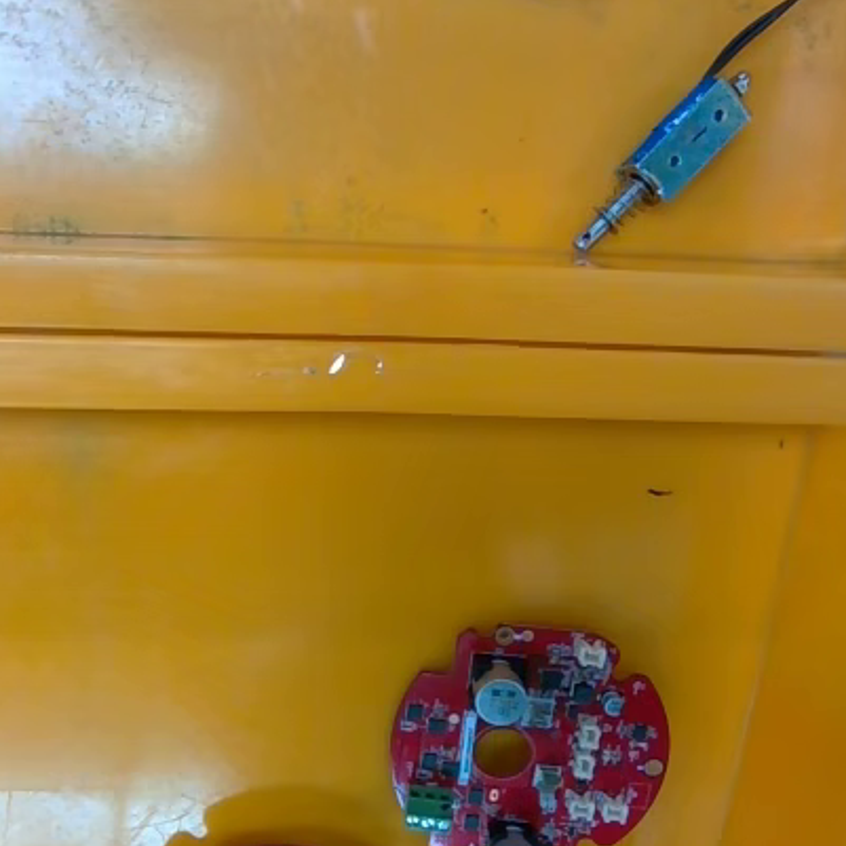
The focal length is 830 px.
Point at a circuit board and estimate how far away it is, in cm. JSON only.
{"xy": [570, 750], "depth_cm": 27.3}
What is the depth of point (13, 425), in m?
0.24
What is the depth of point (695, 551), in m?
0.27
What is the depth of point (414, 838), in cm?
29.6
